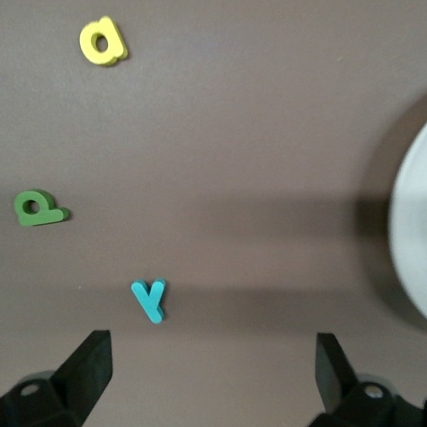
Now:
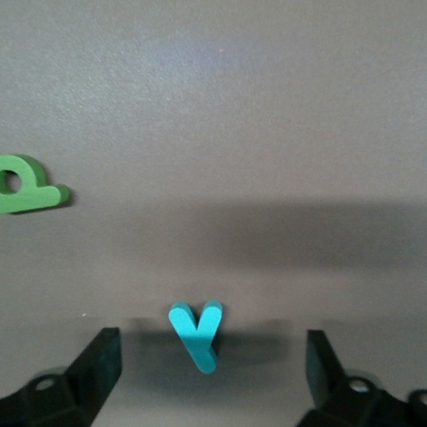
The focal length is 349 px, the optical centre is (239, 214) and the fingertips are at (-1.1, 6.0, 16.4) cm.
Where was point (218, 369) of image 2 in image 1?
[164, 319]
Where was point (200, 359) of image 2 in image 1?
[151, 314]
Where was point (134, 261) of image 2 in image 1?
[109, 253]
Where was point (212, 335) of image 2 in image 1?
[158, 300]
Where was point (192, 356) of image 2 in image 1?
[146, 312]
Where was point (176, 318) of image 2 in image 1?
[136, 289]
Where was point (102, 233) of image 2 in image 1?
[90, 236]
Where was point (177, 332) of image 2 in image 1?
[136, 297]
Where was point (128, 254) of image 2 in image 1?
[106, 249]
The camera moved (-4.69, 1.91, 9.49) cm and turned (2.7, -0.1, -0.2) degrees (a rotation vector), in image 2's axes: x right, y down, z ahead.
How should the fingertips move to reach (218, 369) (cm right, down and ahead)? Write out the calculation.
In image 1: (164, 319)
Lens distortion: small
Without the rotation = (164, 319) rotated by (-2.7, 0.1, 0.2) degrees = (163, 337)
Disparity in x = 163 - 218 = -55 px
Pixels from centre = 163 - 239 = -76 px
Depth = (focal length * move right - pixels from centre * move ahead) / disparity = (349 * (-4.69) - (-76) * 9.49) / (-55) = (-1636.81 - (-721.24)) / (-55) = -915.57 / (-55) = 16.6 cm
Right of the camera = (x - centre x) * depth / focal length = (218 - 239) * 16.6 / 349 = -1.0 cm
Down from the camera = (y - centre y) * depth / focal length = (369 - 214) * 16.6 / 349 = 7.4 cm
From the fingertips = (right, down, depth) - fingertips = (-1.0, 7.4, 16.6) - (-1.1, 6.0, 16.4) = (0.1, 1.4, 0.2) cm
Would the fingertips close on that exact spot? maybe
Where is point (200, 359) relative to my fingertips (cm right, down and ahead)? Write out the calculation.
In image 1: (151, 314)
Lens distortion: small
Without the rotation = (151, 314) rotated by (-2.7, 0.1, 0.2) degrees = (150, 332)
Disparity in x = 150 - 200 = -50 px
Pixels from centre = 150 - 239 = -89 px
Depth = (focal length * move right - pixels from centre * move ahead) / disparity = (349 * (-4.69) - (-89) * 9.49) / (-50) = (-1636.81 - (-844.61)) / (-50) = -792.2 / (-50) = 15.8 cm
Right of the camera = (x - centre x) * depth / focal length = (200 - 239) * 15.8 / 349 = -1.8 cm
Down from the camera = (y - centre y) * depth / focal length = (359 - 214) * 15.8 / 349 = 6.6 cm
From the fingertips = (right, down, depth) - fingertips = (-1.8, 6.6, 15.8) - (-1.1, 6.0, 16.4) = (-0.7, 0.6, -0.6) cm
Would the fingertips close on that exact spot? yes
